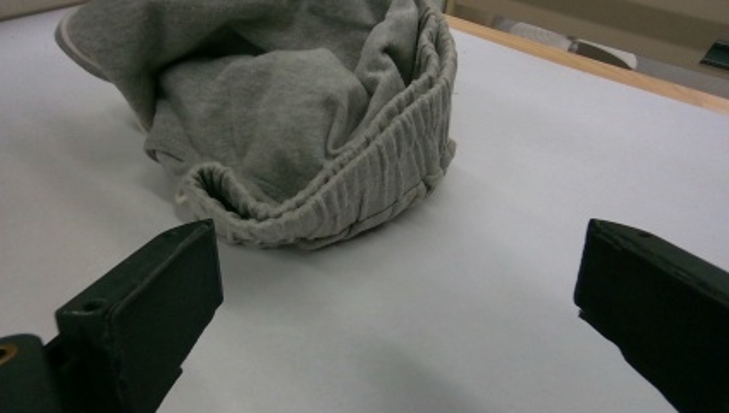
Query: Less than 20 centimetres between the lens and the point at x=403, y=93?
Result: yep
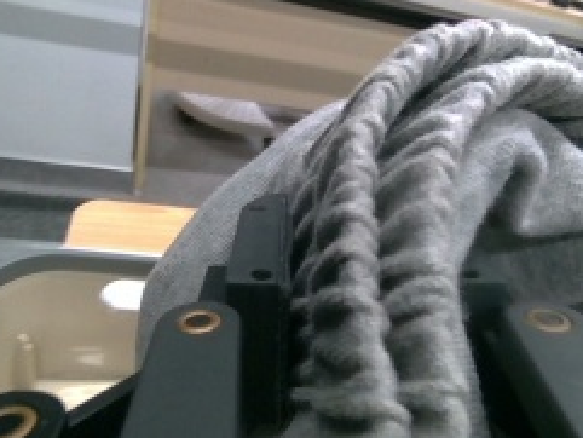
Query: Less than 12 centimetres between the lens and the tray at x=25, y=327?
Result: nope
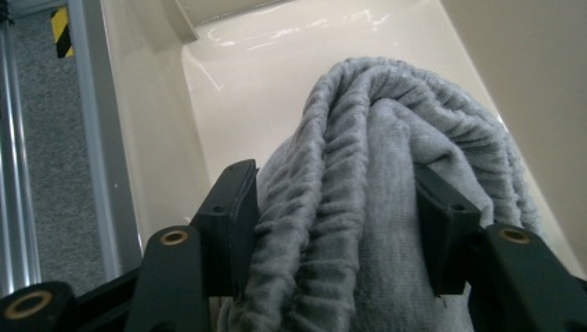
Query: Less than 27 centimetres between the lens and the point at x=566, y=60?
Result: yep
